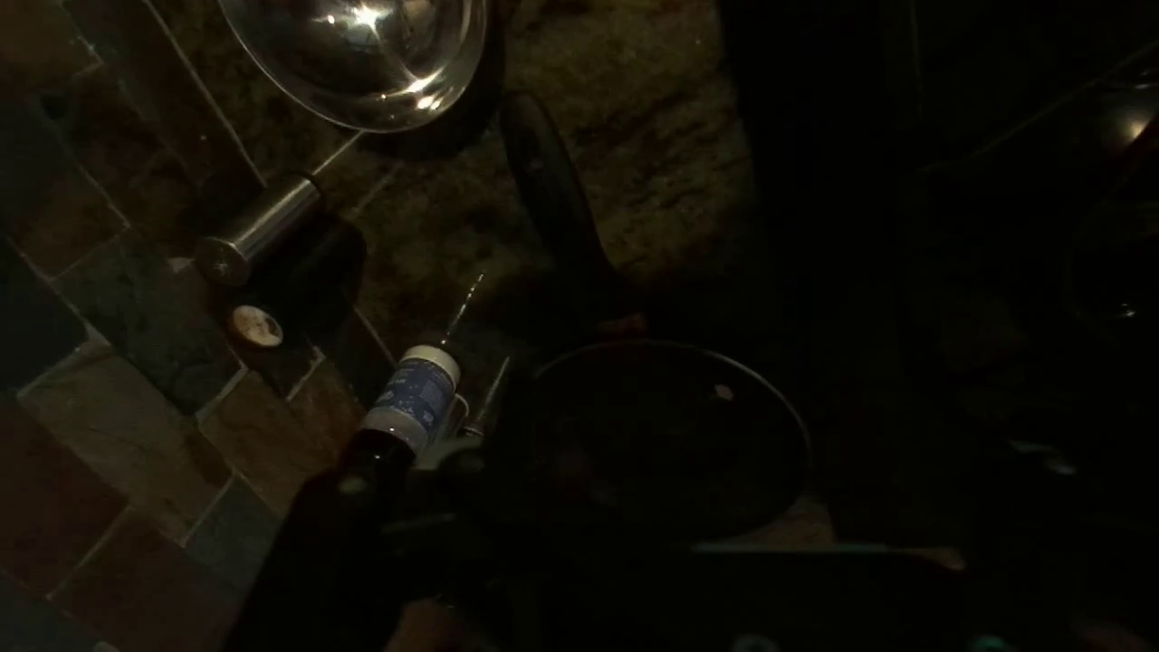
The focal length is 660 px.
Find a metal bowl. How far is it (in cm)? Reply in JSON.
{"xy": [361, 54], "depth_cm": 31.1}
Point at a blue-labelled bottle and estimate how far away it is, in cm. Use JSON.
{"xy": [411, 393], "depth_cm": 44.4}
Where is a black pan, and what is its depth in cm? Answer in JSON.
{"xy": [653, 443], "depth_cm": 49.7}
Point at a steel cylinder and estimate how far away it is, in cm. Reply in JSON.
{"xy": [272, 218], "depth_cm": 38.0}
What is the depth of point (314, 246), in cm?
40.7
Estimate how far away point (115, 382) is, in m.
0.304
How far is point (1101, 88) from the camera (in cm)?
27.4
